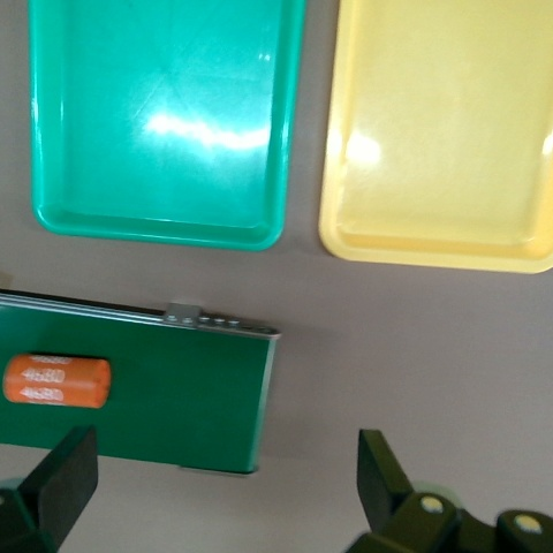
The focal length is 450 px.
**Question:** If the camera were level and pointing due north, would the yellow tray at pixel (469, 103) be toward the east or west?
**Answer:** east

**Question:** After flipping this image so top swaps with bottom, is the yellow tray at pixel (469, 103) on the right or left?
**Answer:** right

